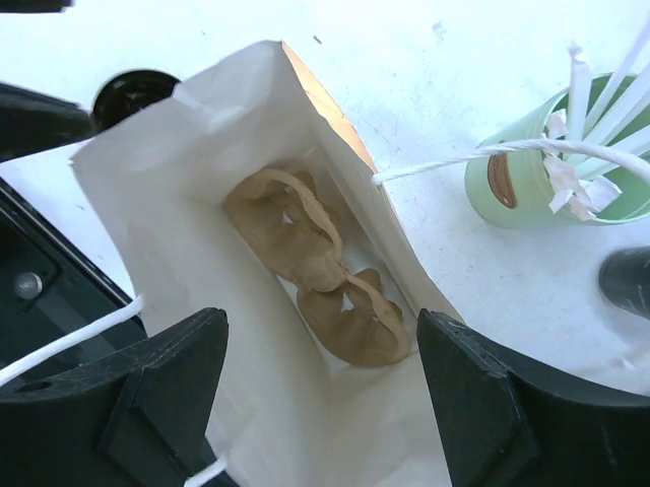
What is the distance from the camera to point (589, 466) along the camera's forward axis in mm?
55

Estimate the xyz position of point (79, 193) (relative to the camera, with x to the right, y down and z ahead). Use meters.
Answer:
(-0.270, -0.054, 0.439)

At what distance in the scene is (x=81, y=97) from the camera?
0.436m

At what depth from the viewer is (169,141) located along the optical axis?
193mm

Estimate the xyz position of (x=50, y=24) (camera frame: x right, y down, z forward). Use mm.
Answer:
(-301, -240, 436)

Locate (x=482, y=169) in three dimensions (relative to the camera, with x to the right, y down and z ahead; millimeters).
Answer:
(150, -68, 372)

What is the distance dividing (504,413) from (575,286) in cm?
42.1

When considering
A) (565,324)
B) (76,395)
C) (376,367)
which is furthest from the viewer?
(565,324)

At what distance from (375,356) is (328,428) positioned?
3.74 inches

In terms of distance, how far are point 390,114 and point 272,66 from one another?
28.0cm

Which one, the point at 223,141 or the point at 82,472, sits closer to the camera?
the point at 82,472

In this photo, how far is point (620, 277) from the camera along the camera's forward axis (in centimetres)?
38.3

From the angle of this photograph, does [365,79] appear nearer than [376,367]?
No

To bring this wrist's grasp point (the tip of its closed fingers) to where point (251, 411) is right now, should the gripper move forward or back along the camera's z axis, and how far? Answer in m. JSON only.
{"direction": "forward", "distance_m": 0.060}

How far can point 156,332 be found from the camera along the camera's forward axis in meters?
0.173

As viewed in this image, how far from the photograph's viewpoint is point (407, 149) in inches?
16.83

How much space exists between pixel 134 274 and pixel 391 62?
0.362 meters

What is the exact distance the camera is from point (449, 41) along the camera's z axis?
1.390 feet

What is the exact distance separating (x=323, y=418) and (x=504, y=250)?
0.853 feet

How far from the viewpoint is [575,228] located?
1.387ft

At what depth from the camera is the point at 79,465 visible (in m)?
0.060

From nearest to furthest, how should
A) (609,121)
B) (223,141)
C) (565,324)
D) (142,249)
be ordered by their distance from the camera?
1. (142,249)
2. (223,141)
3. (609,121)
4. (565,324)

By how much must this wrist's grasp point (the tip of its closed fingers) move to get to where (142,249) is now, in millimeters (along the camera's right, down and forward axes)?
(-81, -15, 37)

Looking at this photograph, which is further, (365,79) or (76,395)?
(365,79)

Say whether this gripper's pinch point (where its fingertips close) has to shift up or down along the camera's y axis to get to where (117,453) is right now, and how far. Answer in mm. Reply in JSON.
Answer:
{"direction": "down", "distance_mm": 18}

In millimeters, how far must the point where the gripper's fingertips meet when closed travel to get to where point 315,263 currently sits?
209

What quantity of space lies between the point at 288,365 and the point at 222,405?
120mm
